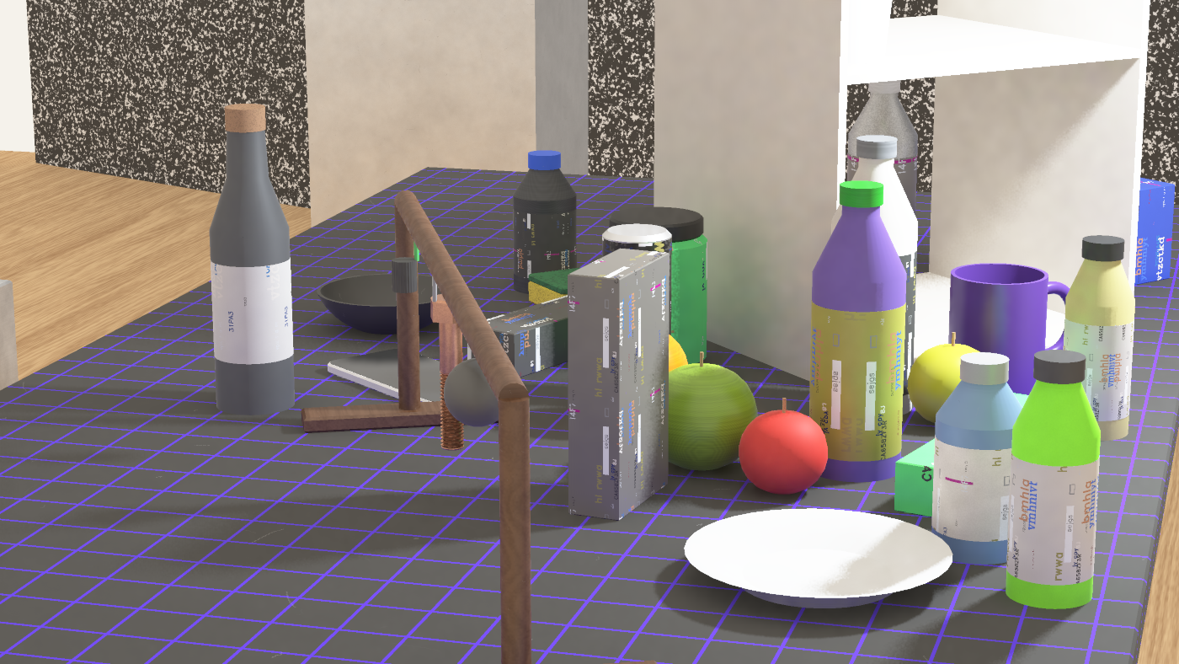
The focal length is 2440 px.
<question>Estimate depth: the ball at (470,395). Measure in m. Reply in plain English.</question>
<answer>Approximately 1.40 metres.</answer>
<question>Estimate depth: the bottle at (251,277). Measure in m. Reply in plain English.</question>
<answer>Approximately 1.83 metres.</answer>
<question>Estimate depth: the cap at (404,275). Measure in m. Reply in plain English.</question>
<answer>Approximately 1.72 metres.</answer>
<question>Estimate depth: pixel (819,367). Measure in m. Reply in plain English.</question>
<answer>Approximately 1.69 metres.</answer>
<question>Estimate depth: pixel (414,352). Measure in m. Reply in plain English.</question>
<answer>Approximately 1.81 metres.</answer>
